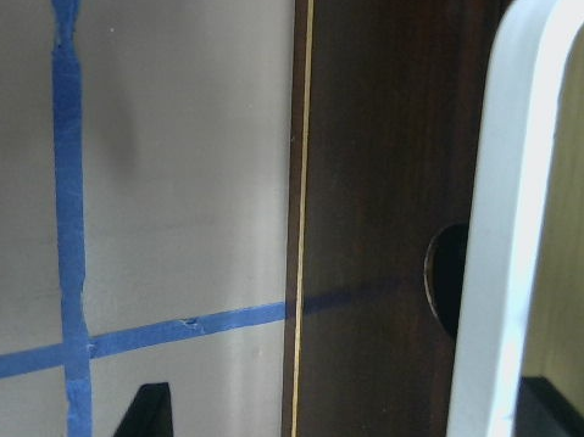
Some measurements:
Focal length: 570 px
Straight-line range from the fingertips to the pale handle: 0.07 m.
